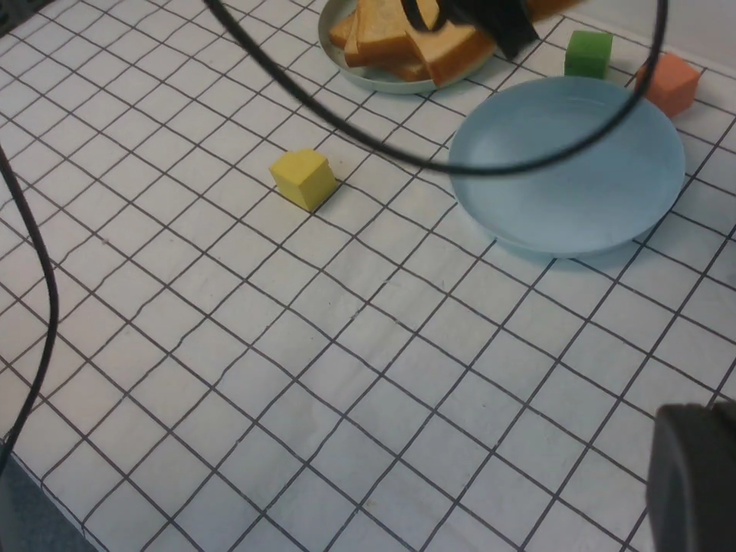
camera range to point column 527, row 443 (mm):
452
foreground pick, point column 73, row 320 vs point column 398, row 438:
point column 398, row 438
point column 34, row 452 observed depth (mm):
522
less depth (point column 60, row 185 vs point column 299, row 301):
point column 299, row 301
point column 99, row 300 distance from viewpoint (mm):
589
